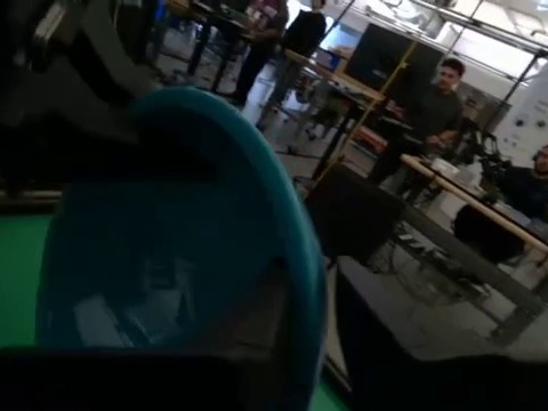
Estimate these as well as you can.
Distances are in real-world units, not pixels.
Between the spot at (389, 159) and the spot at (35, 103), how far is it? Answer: 9.2 ft
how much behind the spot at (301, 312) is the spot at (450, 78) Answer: 8.6 ft
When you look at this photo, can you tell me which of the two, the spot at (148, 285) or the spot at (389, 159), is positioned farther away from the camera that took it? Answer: The spot at (389, 159)
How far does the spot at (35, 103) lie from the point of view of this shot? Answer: 0.4 ft
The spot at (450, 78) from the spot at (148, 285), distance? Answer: 10.0 ft
